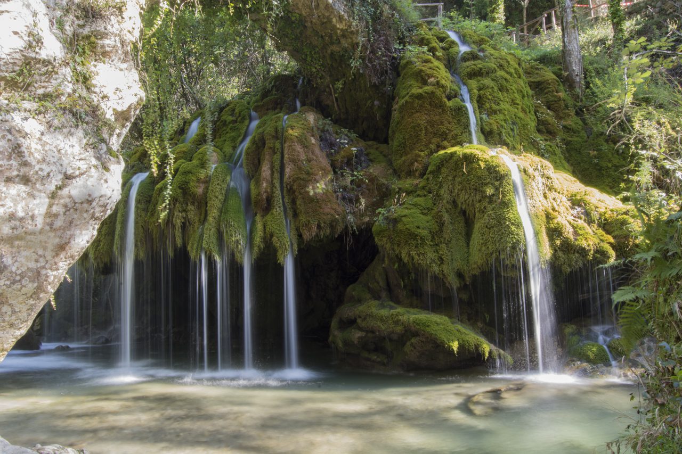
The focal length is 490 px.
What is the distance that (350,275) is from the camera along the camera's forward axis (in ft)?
36.7

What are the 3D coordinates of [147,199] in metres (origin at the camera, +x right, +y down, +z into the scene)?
(-3.74, -0.54, 9.50)

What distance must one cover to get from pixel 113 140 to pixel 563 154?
9125 mm

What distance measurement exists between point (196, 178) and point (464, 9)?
1929cm

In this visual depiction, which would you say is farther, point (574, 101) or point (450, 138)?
point (574, 101)

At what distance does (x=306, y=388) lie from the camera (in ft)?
23.1

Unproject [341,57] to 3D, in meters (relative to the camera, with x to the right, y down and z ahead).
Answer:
(0.02, -3.79, 10.95)

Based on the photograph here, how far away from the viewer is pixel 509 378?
7160 millimetres

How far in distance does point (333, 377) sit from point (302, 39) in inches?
284

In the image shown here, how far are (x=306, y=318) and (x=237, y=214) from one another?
393 cm

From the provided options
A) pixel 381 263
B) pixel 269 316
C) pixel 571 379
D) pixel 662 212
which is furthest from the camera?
pixel 269 316

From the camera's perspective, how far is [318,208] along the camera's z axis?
8750 millimetres

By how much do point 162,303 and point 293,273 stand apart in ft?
15.4

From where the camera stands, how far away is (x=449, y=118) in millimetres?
9547

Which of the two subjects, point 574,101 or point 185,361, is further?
point 574,101

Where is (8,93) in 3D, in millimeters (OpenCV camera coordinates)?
(-2895, -1165, 4285)

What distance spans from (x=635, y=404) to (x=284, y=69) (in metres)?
11.4

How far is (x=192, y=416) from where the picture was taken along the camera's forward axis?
18.8 ft

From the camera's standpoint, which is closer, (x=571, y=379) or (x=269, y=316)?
(x=571, y=379)

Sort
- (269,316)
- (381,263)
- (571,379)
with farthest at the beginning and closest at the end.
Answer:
(269,316)
(381,263)
(571,379)

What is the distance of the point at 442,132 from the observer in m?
9.42

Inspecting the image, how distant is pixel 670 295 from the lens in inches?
128

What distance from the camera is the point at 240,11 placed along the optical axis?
10.1 m
